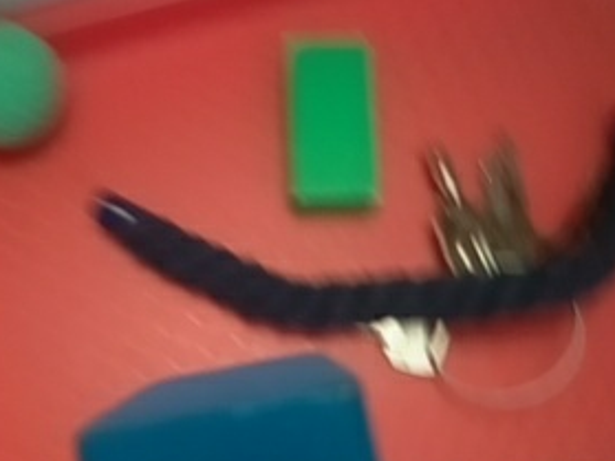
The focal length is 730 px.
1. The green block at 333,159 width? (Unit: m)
0.030 m
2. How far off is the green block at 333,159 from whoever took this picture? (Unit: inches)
9.9 in
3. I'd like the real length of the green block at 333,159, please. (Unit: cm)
6.1 cm
